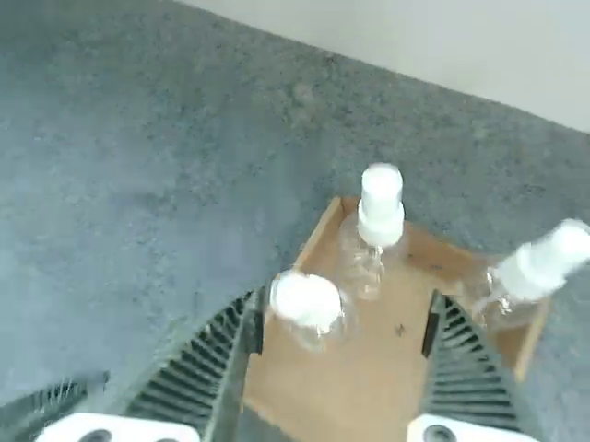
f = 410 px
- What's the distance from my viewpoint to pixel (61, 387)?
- 21.7 centimetres
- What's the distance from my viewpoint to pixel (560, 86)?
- 32.4 centimetres
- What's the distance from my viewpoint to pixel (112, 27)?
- 42.8 centimetres
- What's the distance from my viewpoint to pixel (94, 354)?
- 30.5 centimetres
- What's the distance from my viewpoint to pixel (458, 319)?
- 11.1 centimetres
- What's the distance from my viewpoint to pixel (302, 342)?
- 29.8 centimetres
